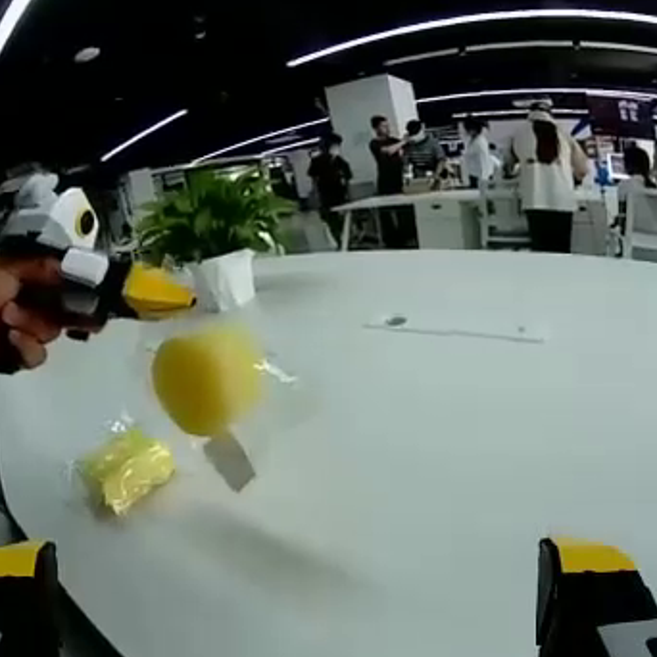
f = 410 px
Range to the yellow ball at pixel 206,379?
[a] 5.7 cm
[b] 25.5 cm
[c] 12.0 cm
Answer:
[b]
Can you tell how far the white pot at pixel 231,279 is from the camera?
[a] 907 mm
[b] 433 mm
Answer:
[a]
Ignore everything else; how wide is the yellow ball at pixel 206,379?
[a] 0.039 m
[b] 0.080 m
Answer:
[b]
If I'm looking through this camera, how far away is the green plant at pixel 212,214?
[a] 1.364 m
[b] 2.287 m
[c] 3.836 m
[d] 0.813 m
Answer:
[d]
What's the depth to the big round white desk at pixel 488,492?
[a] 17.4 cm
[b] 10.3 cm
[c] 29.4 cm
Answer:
[c]
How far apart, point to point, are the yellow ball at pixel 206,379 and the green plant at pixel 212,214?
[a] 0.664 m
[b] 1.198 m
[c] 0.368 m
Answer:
[a]
